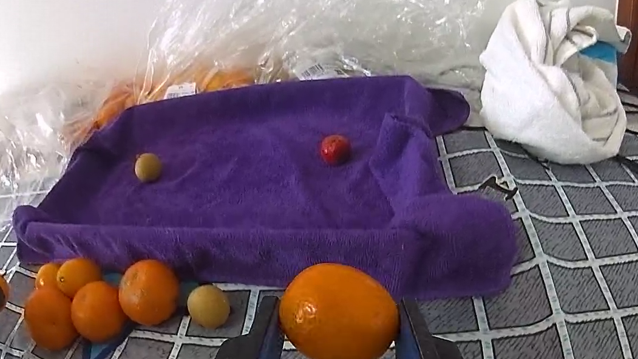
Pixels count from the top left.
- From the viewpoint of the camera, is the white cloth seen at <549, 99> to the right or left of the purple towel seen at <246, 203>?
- right
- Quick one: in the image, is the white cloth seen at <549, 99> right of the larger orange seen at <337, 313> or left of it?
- right
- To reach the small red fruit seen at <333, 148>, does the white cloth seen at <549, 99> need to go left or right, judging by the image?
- left
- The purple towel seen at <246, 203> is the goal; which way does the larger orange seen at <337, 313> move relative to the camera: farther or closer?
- farther
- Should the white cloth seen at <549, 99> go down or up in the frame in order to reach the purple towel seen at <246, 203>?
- down
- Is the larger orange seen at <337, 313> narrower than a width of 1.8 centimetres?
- no
